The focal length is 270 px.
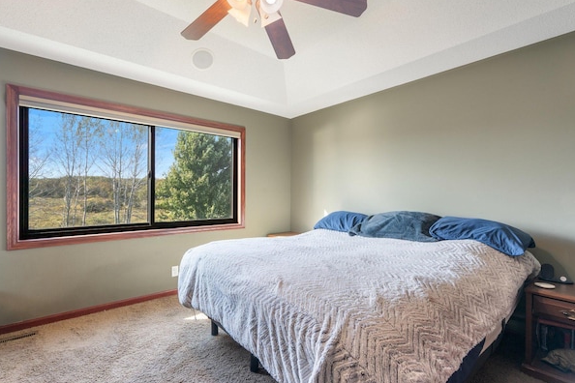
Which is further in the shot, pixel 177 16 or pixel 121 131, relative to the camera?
pixel 121 131

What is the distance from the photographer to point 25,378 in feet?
5.55

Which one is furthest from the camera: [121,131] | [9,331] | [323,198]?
[323,198]

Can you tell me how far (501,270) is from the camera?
1.62 m

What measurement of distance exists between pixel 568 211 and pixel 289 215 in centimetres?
311

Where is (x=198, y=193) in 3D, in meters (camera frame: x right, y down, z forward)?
(-1.14, 0.03, 3.48)

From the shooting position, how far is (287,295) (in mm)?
1204

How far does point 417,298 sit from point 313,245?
1116mm

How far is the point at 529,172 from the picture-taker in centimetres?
213

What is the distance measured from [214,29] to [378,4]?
1.50m

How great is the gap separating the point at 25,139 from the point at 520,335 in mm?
4491

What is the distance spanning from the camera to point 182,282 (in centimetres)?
206

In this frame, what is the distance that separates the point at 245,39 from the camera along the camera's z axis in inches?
107

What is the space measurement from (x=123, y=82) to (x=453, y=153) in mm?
3385

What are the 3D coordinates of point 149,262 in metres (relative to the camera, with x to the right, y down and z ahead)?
(-1.52, 0.78, 2.97)

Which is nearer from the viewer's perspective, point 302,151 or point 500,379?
point 500,379

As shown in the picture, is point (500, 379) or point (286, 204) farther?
point (286, 204)

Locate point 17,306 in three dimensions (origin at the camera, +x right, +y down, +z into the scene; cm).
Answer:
(-227, 97, 229)

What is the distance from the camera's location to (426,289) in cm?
115

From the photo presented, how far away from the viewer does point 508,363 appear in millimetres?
1847

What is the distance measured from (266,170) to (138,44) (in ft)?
7.00

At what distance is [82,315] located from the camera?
2.54 meters

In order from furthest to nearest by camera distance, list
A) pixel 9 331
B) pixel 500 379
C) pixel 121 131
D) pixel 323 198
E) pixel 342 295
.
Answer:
pixel 323 198 > pixel 121 131 > pixel 9 331 > pixel 500 379 > pixel 342 295
